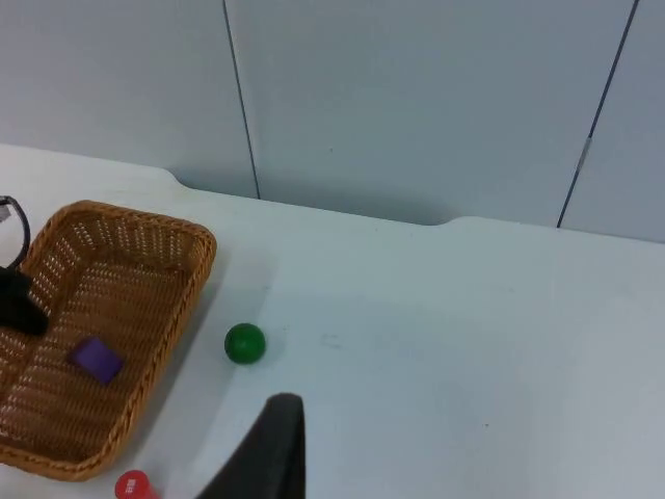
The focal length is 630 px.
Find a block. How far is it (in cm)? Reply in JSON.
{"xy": [97, 359], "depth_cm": 65.9}
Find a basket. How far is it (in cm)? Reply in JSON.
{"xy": [157, 313], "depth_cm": 73.1}
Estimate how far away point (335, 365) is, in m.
0.685
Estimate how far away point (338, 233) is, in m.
0.810
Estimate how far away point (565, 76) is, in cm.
63.4
